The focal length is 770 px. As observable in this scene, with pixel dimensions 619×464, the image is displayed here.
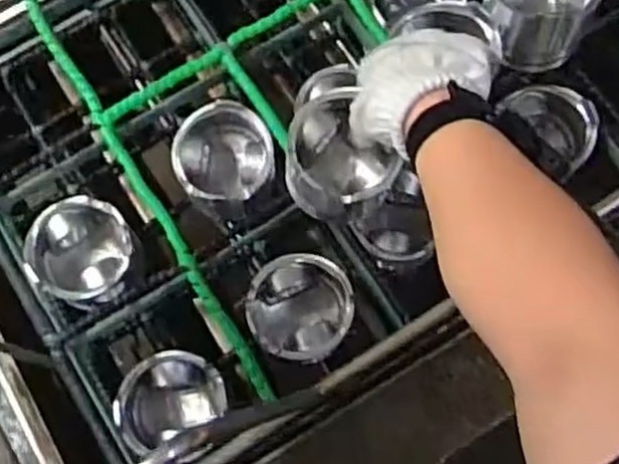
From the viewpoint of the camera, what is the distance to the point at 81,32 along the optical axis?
81.7 centimetres

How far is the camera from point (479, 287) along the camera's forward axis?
44.7cm

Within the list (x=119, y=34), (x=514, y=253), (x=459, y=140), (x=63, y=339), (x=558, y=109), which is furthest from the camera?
(x=119, y=34)

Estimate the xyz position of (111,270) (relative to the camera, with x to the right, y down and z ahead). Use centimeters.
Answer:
(-18.1, 3.5, 69.9)

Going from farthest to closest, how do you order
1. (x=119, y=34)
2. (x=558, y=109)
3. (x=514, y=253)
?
(x=119, y=34) > (x=558, y=109) > (x=514, y=253)

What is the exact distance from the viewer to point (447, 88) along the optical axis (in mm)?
511

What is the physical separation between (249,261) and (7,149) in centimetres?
39.1

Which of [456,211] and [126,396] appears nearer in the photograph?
[456,211]

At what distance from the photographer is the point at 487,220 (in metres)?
0.46

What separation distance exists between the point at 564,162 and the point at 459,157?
0.33 metres

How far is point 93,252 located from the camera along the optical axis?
72.7 cm

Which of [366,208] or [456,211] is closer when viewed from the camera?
[456,211]

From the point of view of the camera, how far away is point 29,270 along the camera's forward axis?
0.65 metres

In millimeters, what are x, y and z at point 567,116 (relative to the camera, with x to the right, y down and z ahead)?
(250, -112, 755)

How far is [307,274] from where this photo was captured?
27.44 inches

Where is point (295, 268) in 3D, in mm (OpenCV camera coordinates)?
(-13, 33, 689)

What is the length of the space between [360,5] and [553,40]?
17.9 cm

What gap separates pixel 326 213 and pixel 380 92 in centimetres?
14.6

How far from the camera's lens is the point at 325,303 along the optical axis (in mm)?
710

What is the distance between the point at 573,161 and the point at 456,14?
0.21m

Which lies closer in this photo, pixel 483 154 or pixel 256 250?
pixel 483 154

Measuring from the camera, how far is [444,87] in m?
0.51

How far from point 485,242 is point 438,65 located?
0.547 ft
